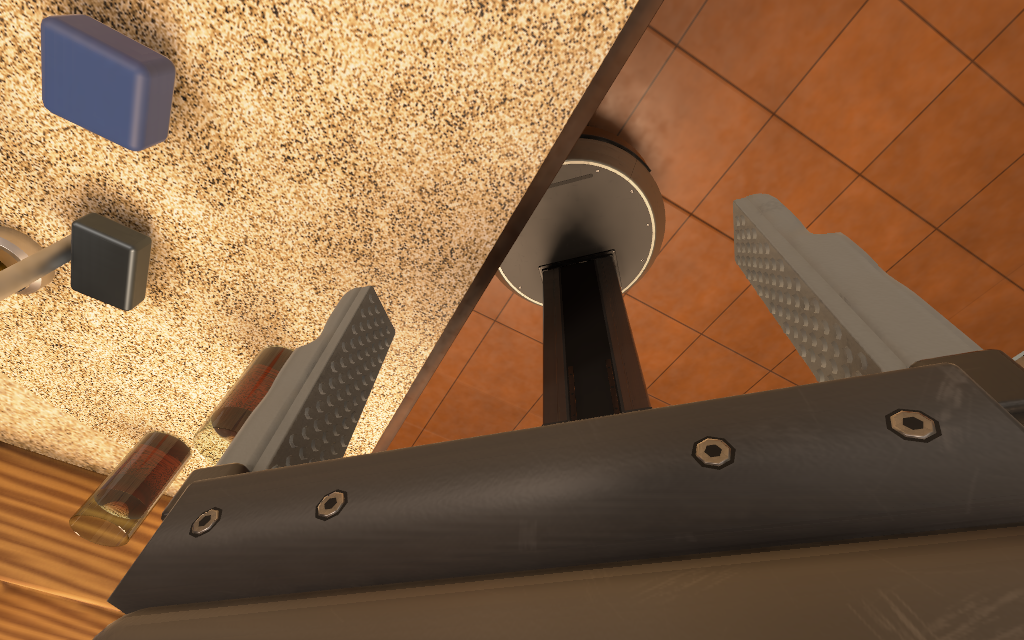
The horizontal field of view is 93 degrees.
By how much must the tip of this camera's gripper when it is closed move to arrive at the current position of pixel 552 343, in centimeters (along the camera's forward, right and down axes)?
(99.5, 8.5, 7.0)

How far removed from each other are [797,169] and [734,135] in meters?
0.240

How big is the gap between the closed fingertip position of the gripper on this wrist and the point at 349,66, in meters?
0.518

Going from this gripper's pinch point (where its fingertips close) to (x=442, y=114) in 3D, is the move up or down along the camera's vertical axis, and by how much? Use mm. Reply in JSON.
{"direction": "up", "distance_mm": 228}

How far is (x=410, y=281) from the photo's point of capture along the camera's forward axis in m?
0.704

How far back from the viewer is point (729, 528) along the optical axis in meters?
0.049

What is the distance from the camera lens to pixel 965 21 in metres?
1.272

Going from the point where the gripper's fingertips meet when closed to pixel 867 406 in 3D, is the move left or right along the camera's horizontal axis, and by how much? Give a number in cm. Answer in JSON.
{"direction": "right", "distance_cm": 3.0}

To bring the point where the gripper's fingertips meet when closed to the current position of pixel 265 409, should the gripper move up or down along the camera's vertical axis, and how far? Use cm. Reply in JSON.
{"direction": "down", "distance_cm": 3.6}

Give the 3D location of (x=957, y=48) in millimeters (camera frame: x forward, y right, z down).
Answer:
(1307, 1203, -733)

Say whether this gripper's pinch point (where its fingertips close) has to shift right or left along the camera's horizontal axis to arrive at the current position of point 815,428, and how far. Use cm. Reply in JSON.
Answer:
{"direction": "right", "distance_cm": 2.4}

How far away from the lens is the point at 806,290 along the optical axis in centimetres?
9.8

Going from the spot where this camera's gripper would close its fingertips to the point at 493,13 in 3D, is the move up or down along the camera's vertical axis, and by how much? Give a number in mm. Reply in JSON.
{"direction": "up", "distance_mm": 309}

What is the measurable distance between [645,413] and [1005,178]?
2.121 metres

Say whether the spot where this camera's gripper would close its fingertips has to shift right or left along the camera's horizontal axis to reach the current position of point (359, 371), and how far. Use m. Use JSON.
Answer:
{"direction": "left", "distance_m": 0.054}

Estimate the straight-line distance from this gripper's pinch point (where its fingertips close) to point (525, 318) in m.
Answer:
1.731

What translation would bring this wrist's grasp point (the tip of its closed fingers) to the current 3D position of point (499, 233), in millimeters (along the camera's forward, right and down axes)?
(502, -28, -102)

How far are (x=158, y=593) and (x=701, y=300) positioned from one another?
6.200 feet

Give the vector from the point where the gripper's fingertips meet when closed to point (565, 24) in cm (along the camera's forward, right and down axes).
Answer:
(36.2, 4.6, -29.9)

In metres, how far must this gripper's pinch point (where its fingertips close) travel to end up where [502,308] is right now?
1.710
